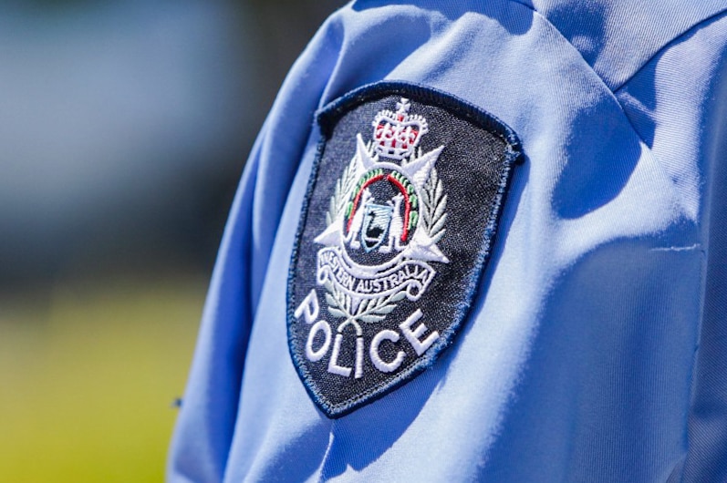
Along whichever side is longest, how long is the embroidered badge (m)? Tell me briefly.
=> It measures roughly 0.100 metres.
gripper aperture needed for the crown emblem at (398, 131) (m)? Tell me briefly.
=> Probably around 0.017 metres.
